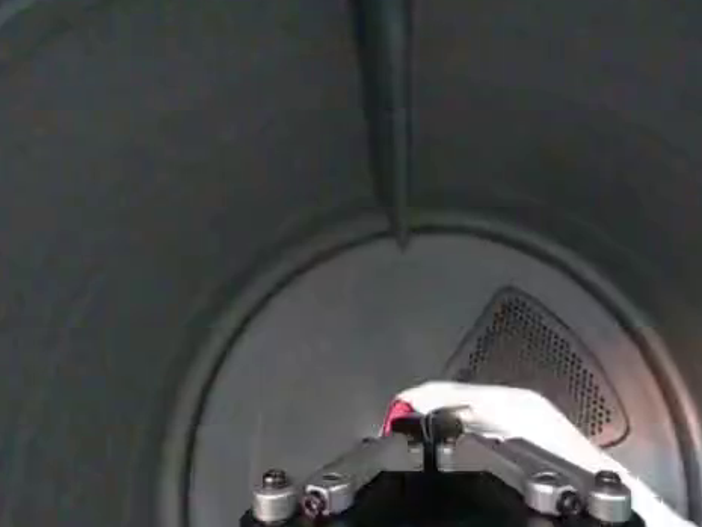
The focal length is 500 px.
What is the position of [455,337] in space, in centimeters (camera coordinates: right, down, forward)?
(13.7, 9.7, 64.4)

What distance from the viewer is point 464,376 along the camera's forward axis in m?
0.632

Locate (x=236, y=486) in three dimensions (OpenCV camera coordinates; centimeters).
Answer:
(-13.7, 26.9, 60.6)

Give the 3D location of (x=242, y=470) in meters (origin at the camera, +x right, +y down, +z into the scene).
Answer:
(-0.131, 0.252, 0.613)

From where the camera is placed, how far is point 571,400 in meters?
0.598

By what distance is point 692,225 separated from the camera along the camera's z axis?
0.465 metres

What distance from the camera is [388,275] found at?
66.4cm

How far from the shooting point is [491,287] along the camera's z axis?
64.4cm

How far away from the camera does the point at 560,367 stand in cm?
60.8

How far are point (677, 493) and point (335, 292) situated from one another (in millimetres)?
478

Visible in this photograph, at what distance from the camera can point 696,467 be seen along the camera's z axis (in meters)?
0.534

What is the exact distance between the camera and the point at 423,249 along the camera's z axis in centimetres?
66.3

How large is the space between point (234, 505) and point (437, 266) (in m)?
0.385

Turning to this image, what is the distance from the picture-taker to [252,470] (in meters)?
0.616

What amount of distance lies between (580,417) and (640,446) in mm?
75
